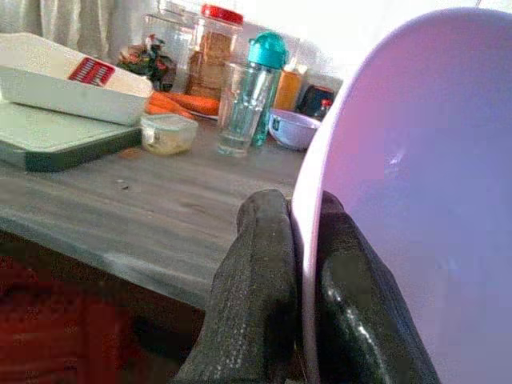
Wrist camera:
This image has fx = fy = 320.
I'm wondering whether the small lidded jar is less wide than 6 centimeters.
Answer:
No.
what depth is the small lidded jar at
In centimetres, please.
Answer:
Looks like 45.5 centimeters.
